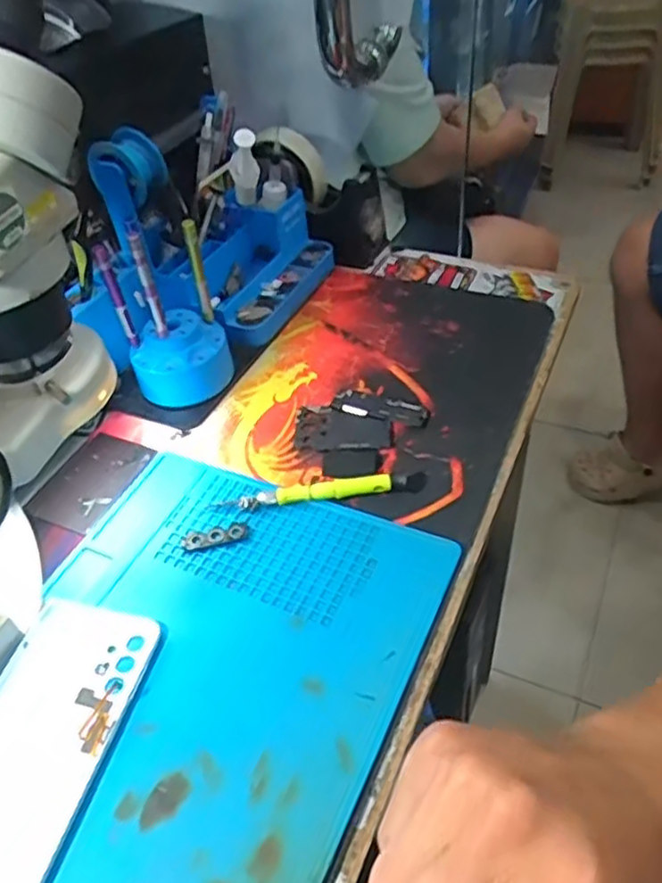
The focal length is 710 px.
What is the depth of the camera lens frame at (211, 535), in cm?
45.4
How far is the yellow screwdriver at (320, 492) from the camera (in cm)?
47.1
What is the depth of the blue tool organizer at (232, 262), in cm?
58.2
